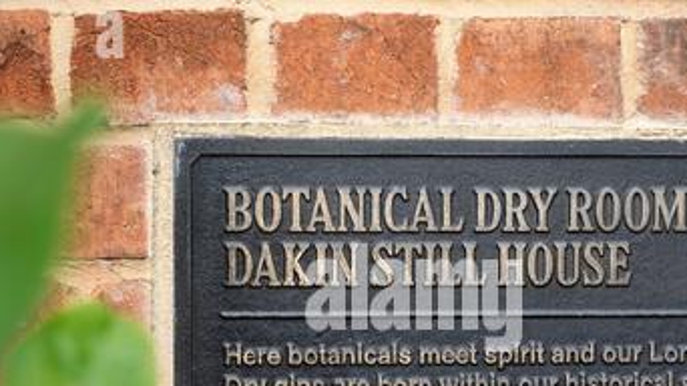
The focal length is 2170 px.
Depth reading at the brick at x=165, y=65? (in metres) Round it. ~1.4 meters
